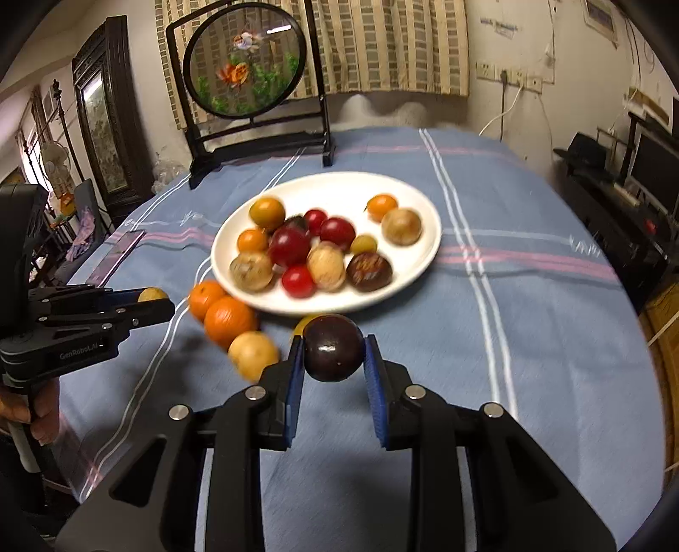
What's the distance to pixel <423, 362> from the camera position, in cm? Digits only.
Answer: 18.2
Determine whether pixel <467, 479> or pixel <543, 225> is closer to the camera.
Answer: pixel <467, 479>
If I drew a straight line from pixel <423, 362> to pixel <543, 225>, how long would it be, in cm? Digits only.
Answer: 26.5
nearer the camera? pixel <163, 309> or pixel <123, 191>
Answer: pixel <163, 309>
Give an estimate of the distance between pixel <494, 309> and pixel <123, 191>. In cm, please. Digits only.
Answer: 196.8
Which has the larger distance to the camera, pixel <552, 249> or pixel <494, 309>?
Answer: pixel <552, 249>
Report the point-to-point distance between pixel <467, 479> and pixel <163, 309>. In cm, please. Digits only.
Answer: 22.9
